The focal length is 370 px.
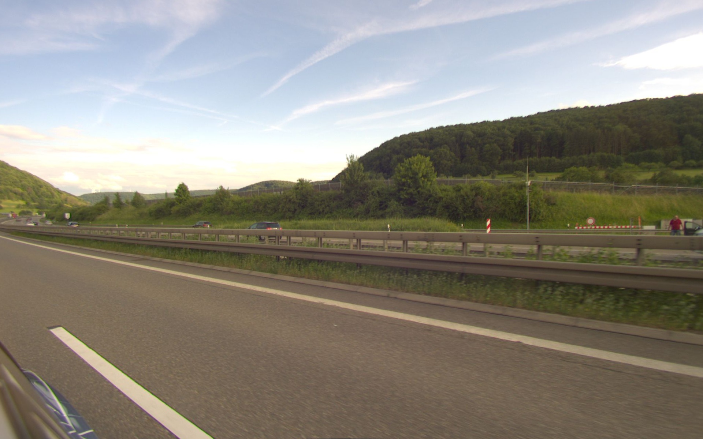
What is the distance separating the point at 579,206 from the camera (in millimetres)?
43394

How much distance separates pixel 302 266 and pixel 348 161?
51351 mm

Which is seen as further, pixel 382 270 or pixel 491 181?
pixel 491 181

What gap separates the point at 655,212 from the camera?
4167cm

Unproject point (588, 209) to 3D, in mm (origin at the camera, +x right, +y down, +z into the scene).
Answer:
(28412, -1009, 42718)

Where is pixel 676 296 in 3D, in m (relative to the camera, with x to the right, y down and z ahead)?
(4.49, 1.04, 4.96)

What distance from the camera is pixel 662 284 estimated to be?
4.92 metres

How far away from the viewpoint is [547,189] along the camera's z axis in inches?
1848

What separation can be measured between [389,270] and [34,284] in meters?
8.88

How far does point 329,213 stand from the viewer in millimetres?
59895

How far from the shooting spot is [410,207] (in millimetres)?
52259

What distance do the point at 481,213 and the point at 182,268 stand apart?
39837 millimetres

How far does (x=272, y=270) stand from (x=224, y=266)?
1.52 m

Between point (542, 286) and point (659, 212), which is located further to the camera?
point (659, 212)

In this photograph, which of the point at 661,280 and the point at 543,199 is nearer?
the point at 661,280

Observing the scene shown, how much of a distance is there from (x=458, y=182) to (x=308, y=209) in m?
25.1

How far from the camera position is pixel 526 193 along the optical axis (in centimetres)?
4339

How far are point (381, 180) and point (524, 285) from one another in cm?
5337

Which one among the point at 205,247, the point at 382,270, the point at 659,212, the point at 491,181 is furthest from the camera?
the point at 491,181

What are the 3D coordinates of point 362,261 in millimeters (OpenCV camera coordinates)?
(366, 942, 8225)

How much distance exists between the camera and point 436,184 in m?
53.1

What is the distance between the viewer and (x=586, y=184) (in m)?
48.9

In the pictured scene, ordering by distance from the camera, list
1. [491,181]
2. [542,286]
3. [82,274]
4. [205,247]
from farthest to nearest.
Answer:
[491,181], [205,247], [82,274], [542,286]
